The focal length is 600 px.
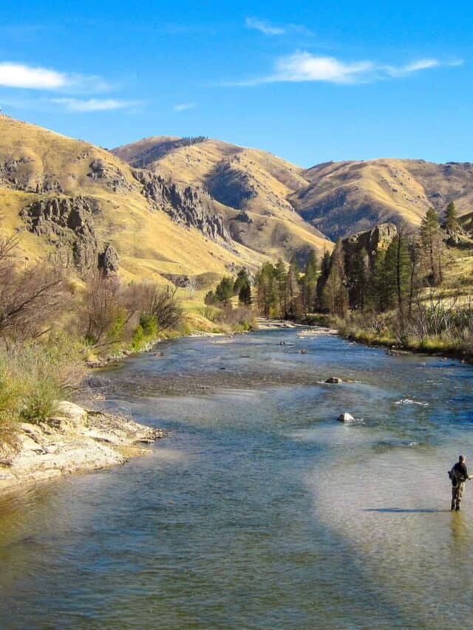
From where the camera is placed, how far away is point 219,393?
34312mm

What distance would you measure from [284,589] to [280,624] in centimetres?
122

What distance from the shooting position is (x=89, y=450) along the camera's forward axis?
1980 centimetres

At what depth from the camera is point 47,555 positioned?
1277 centimetres

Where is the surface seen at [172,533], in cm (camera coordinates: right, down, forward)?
(-150, 515, 1409)

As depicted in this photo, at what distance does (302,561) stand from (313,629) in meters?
2.56

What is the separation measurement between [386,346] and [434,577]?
54917 millimetres

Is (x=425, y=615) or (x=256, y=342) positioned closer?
(x=425, y=615)

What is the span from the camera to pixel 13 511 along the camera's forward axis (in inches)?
592

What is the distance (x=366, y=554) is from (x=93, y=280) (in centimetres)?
4367

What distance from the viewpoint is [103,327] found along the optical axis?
169 ft

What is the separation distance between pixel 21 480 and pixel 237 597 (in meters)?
8.52

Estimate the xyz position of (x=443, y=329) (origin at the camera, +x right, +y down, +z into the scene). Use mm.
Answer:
(21290, 1442, 61500)

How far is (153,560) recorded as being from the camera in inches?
498

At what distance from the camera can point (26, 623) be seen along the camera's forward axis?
10.1 metres

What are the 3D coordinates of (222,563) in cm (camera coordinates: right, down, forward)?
(-29, 522, 1256)

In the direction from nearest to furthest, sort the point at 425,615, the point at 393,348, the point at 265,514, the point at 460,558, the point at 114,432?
the point at 425,615 < the point at 460,558 < the point at 265,514 < the point at 114,432 < the point at 393,348

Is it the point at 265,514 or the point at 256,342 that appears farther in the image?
the point at 256,342

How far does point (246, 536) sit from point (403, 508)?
15.0 feet

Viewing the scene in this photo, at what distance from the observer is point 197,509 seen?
15.7 meters

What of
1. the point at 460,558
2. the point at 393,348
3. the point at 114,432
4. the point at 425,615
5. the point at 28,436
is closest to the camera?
the point at 425,615

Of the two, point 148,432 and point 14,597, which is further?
point 148,432

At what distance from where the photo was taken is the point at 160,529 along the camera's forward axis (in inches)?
565
